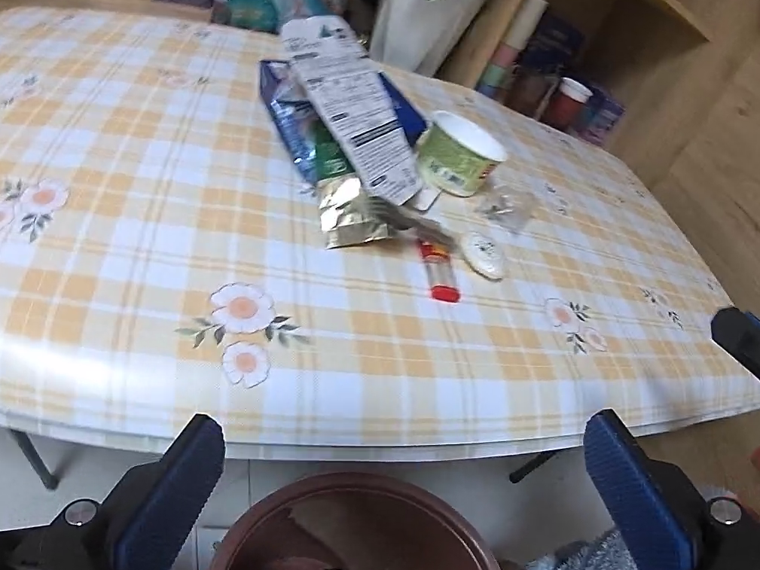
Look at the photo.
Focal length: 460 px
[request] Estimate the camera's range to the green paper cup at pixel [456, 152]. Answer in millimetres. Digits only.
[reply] 416
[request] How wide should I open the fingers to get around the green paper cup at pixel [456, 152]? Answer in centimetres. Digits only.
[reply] 8
